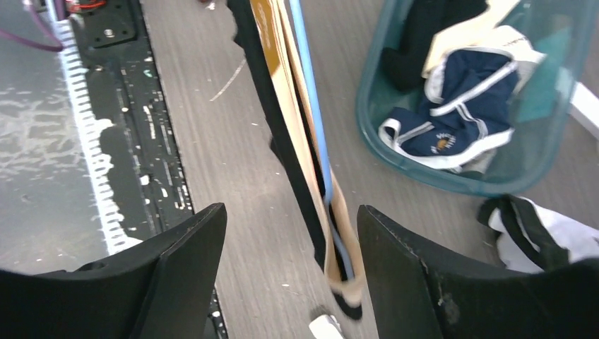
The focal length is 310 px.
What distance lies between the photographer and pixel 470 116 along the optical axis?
0.408 m

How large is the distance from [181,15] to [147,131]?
7.07 inches

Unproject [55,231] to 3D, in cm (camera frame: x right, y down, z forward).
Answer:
(-34.0, 8.2, 42.7)

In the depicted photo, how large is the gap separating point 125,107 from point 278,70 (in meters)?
0.353

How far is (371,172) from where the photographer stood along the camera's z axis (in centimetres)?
44.4

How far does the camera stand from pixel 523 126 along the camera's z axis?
0.407 metres

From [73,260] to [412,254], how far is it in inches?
19.51

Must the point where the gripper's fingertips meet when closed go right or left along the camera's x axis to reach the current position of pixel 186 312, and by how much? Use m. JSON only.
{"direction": "left", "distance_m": 0.032}

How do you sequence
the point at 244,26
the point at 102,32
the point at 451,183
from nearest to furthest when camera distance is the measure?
the point at 244,26
the point at 451,183
the point at 102,32

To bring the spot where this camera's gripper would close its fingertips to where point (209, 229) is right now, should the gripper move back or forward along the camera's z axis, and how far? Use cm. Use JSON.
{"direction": "back", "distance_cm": 2.8}

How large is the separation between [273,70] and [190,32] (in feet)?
1.096

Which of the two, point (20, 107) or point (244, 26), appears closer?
point (244, 26)

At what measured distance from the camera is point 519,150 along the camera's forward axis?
0.401 m

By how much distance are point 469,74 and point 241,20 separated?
317 mm

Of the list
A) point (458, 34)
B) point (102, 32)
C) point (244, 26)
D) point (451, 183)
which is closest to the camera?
point (244, 26)

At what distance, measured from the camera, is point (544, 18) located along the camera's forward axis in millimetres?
427

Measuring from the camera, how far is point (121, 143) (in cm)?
43.7

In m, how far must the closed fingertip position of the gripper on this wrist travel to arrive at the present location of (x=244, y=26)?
0.144

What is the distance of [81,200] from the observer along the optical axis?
1.412 ft

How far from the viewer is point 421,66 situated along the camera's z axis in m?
0.388

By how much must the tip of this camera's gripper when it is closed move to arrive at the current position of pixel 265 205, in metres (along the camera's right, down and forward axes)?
(-0.040, 0.028, 0.290)

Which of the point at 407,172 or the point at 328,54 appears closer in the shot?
the point at 407,172

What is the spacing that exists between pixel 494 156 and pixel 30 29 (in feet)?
2.263

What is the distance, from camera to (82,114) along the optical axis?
437 millimetres

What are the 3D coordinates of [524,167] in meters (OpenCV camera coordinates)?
(0.287, -0.008, 0.380)

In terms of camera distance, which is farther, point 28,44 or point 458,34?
point 28,44

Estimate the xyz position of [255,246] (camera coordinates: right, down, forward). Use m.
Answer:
(-0.058, 0.105, 0.436)
